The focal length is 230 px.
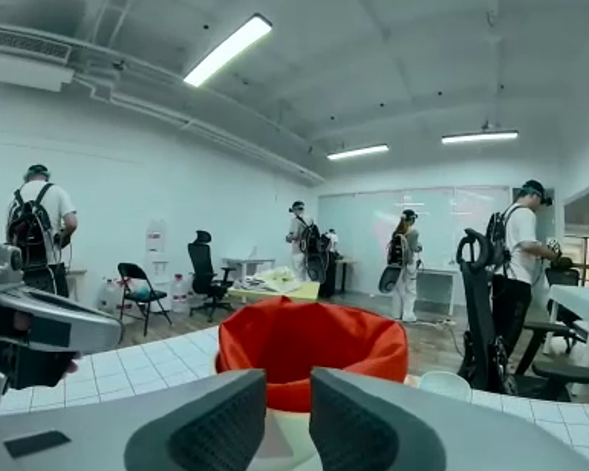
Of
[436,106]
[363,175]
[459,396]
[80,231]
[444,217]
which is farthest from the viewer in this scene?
[363,175]

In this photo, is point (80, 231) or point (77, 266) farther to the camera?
point (80, 231)

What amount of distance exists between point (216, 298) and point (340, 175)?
13.104 feet

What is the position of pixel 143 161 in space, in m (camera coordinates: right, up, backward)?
(-2.222, 1.130, -3.000)

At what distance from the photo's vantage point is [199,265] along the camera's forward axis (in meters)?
3.153

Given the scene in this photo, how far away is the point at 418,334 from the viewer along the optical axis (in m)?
2.581

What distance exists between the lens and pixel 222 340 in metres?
0.189

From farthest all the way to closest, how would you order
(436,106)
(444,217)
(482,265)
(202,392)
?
(444,217) → (436,106) → (482,265) → (202,392)

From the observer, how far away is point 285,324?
0.268m

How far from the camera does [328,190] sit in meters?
5.673

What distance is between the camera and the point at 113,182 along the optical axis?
2.682 meters

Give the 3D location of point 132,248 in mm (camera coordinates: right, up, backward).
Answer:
(-2260, -152, -2827)

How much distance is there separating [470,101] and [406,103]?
3.693ft

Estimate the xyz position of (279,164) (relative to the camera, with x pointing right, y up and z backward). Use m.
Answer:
(-0.319, 1.507, -4.802)

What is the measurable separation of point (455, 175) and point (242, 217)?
165.10 inches

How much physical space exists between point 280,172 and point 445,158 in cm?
347.4

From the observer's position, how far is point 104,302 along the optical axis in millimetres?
2422

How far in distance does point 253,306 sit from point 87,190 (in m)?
3.490

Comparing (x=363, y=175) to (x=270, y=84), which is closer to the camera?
(x=270, y=84)

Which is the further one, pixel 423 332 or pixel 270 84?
pixel 270 84

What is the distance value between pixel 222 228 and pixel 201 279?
1.128 m

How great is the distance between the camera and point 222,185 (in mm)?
4019

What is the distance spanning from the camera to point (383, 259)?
4.662 metres
